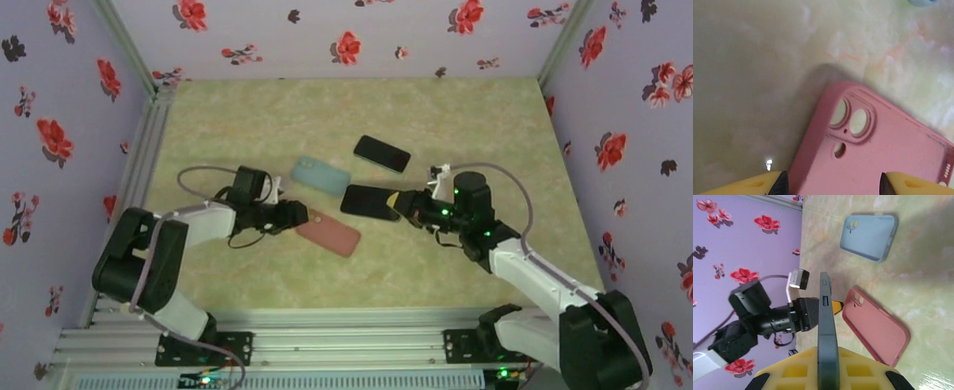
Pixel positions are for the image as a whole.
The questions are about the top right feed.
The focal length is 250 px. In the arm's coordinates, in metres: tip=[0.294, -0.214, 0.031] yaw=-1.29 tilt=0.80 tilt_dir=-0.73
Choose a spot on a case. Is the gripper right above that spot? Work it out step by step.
Case: at (881, 154)
Where the gripper would land: (817, 159)
Offset right in the image ~ 0.050 m
Offset up in the image ~ -0.011 m, ignoring height (the point only appears above the landing spot because of the viewpoint)
Image right, in the arm's axes = (cos(yaw), sin(yaw)) = (cos(-1.29), sin(-1.29)) = (0.277, -0.961)
Image up, in the arm's axes = (-sin(yaw), cos(yaw)) = (0.961, 0.277)
Move = offset right * image right + offset up * image up = 0.050 * (0.277, -0.961) + (-0.011) * (0.961, 0.277) = (0.003, -0.051) m
Goal = tip + move = (0.294, -0.214) + (0.003, -0.051) = (0.297, -0.265) m
Length of the move = sqrt(0.003**2 + (-0.051)**2) = 0.051 m
Lined up (within 0.02 m)? 0.051 >= 0.02, so no
